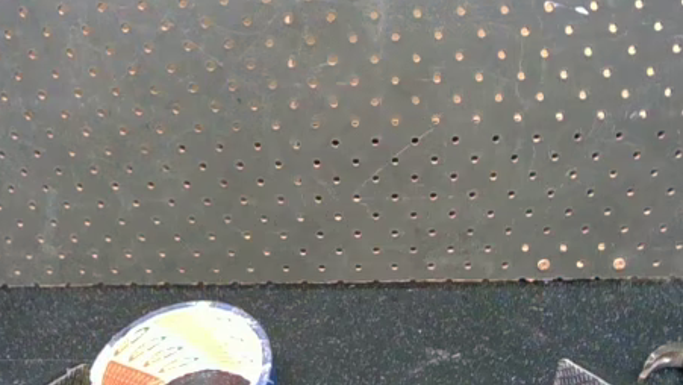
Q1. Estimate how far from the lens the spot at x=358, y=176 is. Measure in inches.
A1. 13.1 in

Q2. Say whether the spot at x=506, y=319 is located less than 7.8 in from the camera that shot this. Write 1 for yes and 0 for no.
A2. 0

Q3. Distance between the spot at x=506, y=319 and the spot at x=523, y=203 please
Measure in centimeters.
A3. 7.7 cm

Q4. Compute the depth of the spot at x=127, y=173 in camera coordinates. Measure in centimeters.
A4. 33.7 cm

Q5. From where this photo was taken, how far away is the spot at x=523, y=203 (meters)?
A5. 0.335 m

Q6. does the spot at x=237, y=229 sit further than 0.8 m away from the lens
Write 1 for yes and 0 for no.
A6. 0

